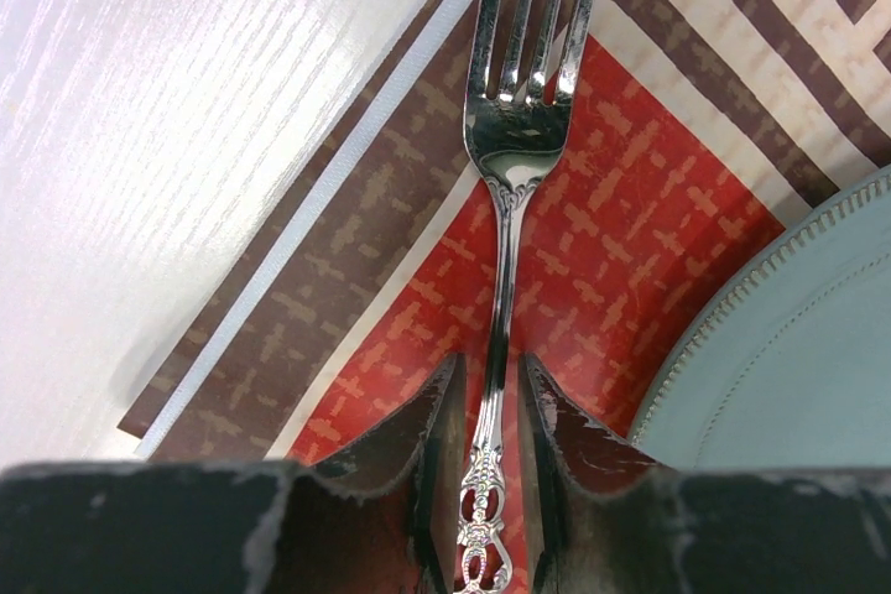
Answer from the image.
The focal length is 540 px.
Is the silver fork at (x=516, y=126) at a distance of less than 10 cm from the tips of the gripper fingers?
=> Yes
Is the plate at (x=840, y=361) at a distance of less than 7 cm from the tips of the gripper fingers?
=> No
